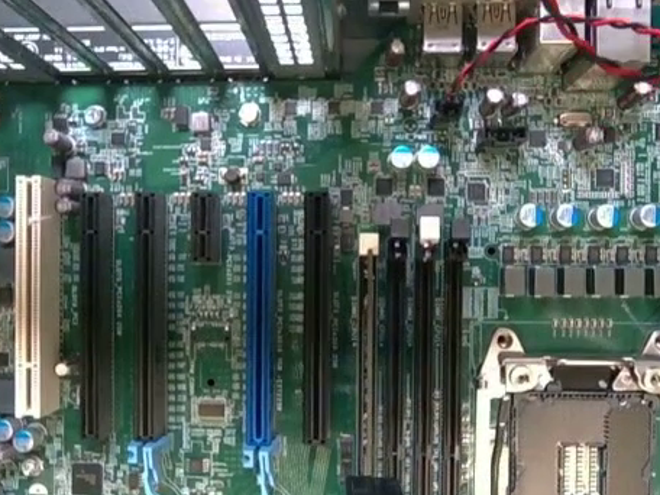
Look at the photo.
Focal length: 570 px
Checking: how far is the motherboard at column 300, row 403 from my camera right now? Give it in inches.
8.2 inches
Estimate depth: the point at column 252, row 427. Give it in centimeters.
19.8 centimeters
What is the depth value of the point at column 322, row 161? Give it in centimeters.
21.3 centimeters
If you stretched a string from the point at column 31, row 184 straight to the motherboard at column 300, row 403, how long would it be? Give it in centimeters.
12.4 centimeters
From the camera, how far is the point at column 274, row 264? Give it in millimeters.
208 millimeters
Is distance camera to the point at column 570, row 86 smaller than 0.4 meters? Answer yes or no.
yes
